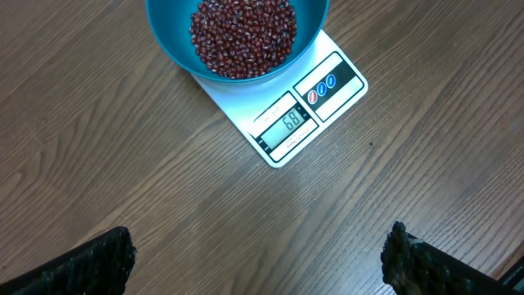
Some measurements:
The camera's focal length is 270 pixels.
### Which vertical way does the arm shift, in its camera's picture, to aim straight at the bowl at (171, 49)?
up

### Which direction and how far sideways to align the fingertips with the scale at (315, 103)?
2.4 in to the right

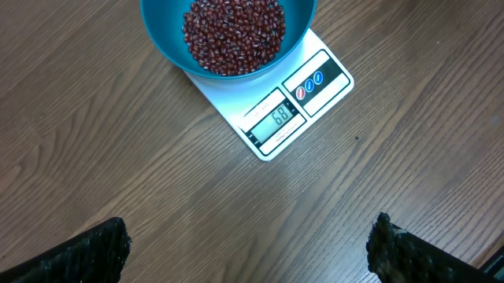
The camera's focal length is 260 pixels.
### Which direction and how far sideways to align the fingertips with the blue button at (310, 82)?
2.8 in to the right

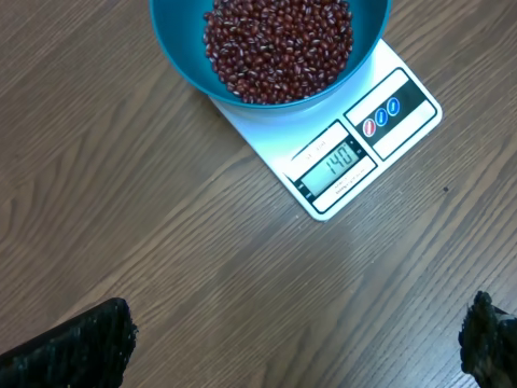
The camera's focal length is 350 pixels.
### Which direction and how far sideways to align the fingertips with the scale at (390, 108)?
3.1 in to the right

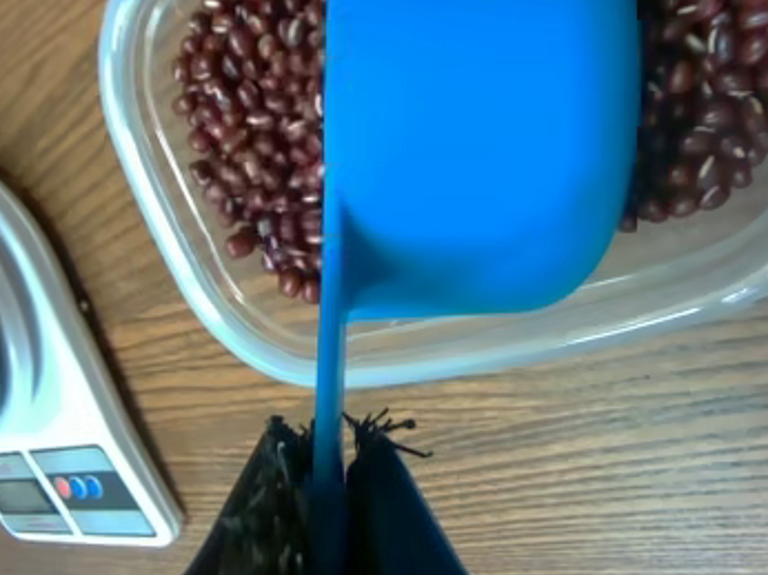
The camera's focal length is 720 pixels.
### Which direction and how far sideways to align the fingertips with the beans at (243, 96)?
1.0 in to the left

